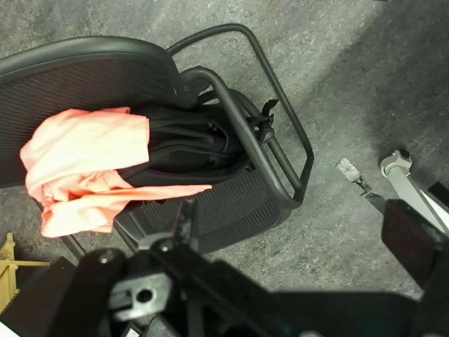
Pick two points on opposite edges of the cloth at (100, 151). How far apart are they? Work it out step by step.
Actual size ~ 18.1 cm
Endpoints: (83, 110), (124, 206)
Apparent size = sqrt((124 - 83)**2 + (206 - 110)**2) = 104 px
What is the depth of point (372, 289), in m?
1.519
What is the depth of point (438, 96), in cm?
119.3
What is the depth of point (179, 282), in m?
0.100
